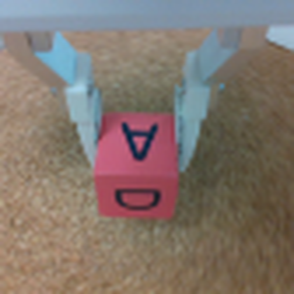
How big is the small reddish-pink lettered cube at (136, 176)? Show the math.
Real span ≈ 5.1 cm
Edge pixels: (136, 113), (136, 215)
Apparent span = 215 − 113 = 102 px
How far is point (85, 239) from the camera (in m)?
0.212
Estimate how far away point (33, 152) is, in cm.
24.9
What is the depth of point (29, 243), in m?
0.212
